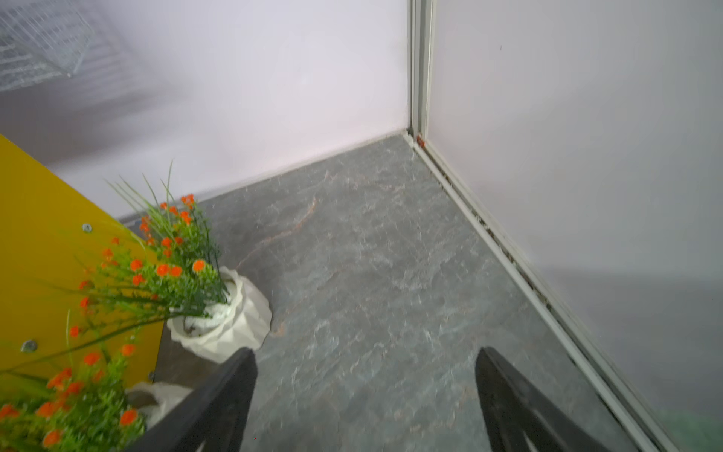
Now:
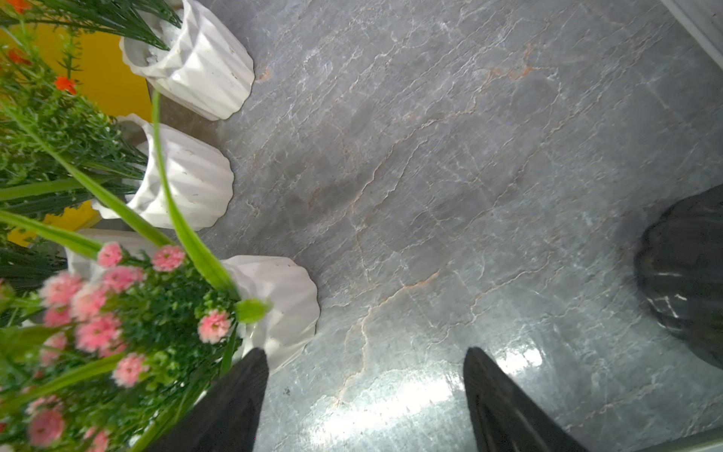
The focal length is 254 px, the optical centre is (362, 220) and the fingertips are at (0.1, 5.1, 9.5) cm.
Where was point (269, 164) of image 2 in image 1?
[260, 433]
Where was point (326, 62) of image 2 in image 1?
[333, 336]
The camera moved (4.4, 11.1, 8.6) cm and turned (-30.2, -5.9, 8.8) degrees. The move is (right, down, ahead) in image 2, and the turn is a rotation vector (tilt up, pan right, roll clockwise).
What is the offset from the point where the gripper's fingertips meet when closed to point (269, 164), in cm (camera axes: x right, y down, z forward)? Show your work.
Same point in image 1: (260, 433)
Lens distortion: small, but non-square pixels can throw off triangulation
Estimated depth ≈ 26.7 cm
Right of the camera ≈ -9.9 cm
Down from the camera ≈ -5.4 cm
From the fingertips = (right, down, depth) - fingertips = (-9.9, -5.4, 26.7) - (0.1, 5.1, 9.5) = (-10.0, -10.5, 17.2) cm
Would closing now pinch that exact spot? no
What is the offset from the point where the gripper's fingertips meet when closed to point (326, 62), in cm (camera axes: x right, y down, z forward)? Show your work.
Same point in image 1: (333, 336)
Lens distortion: small, but non-square pixels can throw off triangulation
Estimated depth ≈ 26.2 cm
Right of the camera ≈ -3.8 cm
Down from the camera ≈ -15.2 cm
From the fingertips = (right, down, depth) - fingertips = (-3.8, -15.2, 26.2) - (0.1, 5.1, 9.5) = (-3.9, -20.3, 16.7) cm
Would closing now pinch that exact spot? no
